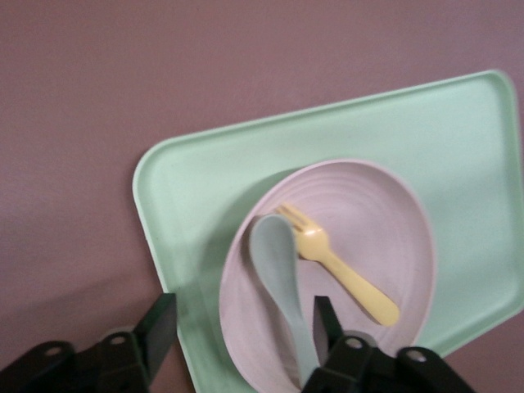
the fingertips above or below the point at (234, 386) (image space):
Above.
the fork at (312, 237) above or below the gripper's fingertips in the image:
Above.
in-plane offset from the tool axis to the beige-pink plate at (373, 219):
Right 10.5 centimetres, then up 3.6 centimetres.
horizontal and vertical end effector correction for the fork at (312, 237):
Right 4.8 centimetres, then up 2.5 centimetres.
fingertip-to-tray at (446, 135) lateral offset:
Right 18.9 centimetres.
